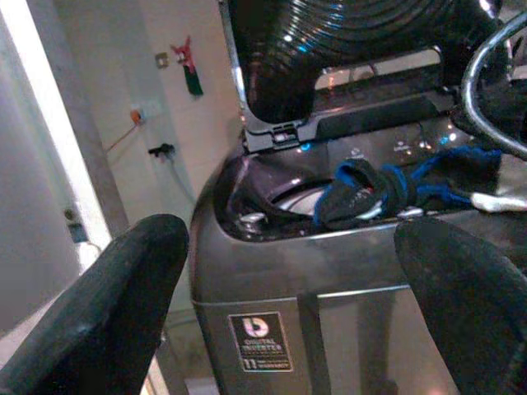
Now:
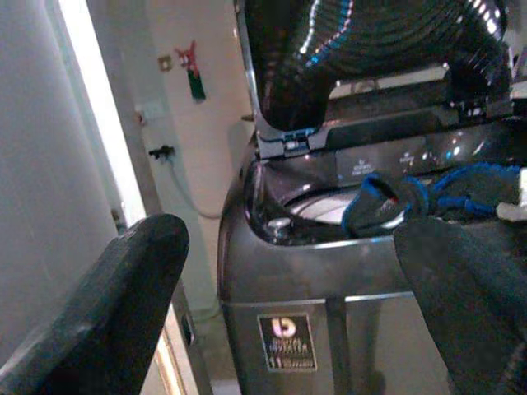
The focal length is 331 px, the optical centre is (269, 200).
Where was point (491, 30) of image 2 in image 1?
[484, 8]
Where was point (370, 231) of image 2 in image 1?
[345, 224]
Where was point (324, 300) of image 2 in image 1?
[295, 298]
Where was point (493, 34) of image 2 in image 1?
[487, 12]
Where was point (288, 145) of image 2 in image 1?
[277, 137]
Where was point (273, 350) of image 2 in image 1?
[247, 350]
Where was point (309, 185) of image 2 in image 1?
[299, 178]
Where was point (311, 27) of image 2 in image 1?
[295, 14]
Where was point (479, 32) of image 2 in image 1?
[472, 10]
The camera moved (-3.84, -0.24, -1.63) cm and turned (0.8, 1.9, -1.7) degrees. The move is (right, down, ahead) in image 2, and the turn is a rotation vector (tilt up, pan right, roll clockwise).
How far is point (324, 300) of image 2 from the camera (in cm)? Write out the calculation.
Same point in image 1: (295, 298)
Lens distortion: small
With the camera's turn undone = (295, 298) rotated by (-0.8, -1.9, 1.7) degrees = (281, 303)
Parallax in x = 281 − 324 = -43 px
Pixels from centre = 281 − 269 = 12 px
Depth = (focal length × move right − pixels from centre × move ahead) / parallax = (331 × (-3.84) − 12 × (-1.63)) / (-43) = (-1271.04 − (-19.56)) / (-43) = -1251.48 / (-43) = 29.1 cm
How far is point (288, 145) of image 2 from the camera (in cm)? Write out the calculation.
Same point in image 1: (277, 137)
Lens distortion: small
With the camera's turn undone = (277, 137) rotated by (-0.8, -1.9, 1.7) degrees = (268, 142)
Parallax in x = 268 − 288 = -20 px
Pixels from centre = 268 − 269 = -1 px
Depth = (focal length × move right − pixels from centre × move ahead) / parallax = (331 × (-3.84) − (-1) × (-1.63)) / (-20) = (-1271.04 − 1.63) / (-20) = -1272.67 / (-20) = 63.6 cm
